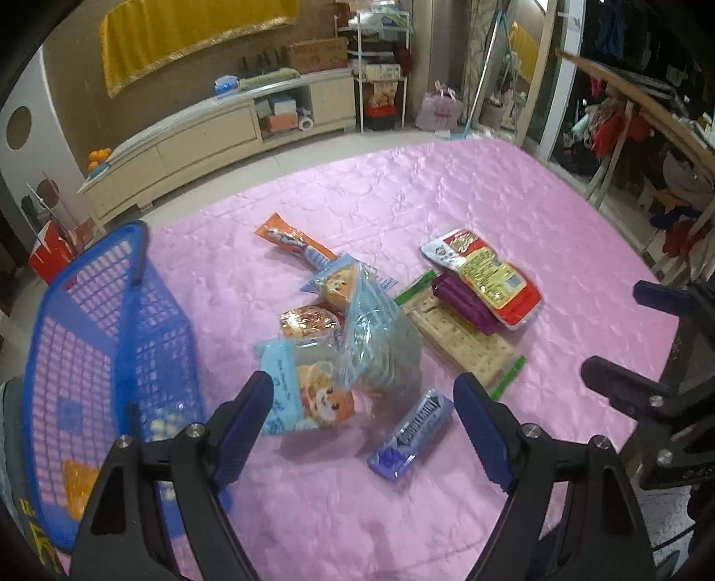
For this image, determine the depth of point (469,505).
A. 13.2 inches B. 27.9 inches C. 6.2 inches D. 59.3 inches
C
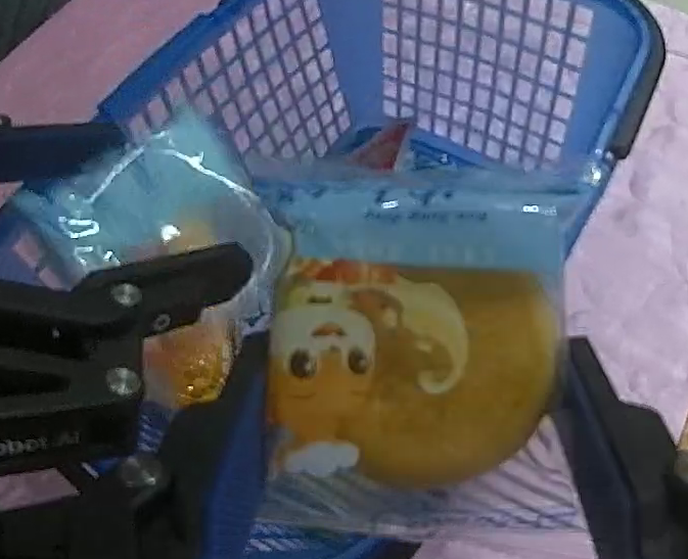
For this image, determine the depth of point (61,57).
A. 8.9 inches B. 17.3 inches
B
